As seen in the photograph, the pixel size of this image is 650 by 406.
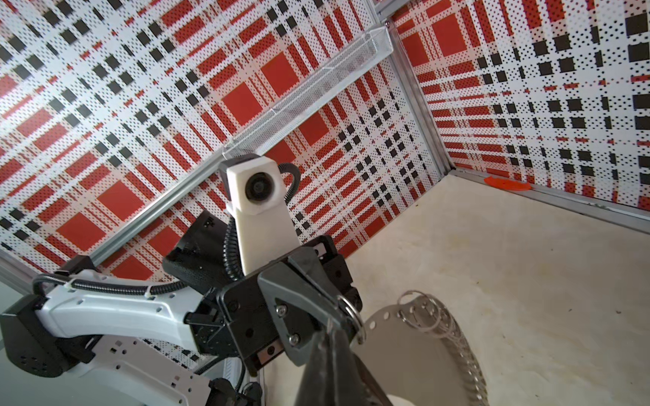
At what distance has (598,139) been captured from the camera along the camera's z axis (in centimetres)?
42.1

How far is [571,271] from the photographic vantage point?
0.40 meters

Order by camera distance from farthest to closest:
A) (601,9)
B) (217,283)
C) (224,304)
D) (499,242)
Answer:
(499,242)
(601,9)
(217,283)
(224,304)

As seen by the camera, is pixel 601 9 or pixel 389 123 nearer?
pixel 601 9

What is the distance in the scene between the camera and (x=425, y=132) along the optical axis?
76.6cm

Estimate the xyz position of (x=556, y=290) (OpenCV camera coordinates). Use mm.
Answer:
(362, 128, 390)

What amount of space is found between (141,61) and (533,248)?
0.86m

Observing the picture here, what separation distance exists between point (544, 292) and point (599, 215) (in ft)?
0.60

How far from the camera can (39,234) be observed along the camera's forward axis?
59.8 cm

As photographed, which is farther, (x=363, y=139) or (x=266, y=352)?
(x=363, y=139)

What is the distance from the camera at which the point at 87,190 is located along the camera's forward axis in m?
0.60

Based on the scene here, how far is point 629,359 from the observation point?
0.967ft

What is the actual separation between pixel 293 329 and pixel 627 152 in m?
0.57

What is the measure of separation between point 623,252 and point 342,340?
532 mm

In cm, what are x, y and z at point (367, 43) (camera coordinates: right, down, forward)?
(10.4, -36.5, 62.8)

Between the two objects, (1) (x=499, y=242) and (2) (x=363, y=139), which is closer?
(1) (x=499, y=242)

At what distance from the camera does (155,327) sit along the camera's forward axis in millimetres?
290

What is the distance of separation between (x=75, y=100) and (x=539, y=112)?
0.94 meters

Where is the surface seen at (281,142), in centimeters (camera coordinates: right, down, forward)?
(-11.6, -15.0, 68.4)

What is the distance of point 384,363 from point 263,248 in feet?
0.38

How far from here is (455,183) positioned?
0.71 m

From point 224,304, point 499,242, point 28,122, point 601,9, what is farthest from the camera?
point 28,122

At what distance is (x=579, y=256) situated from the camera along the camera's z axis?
0.41 m
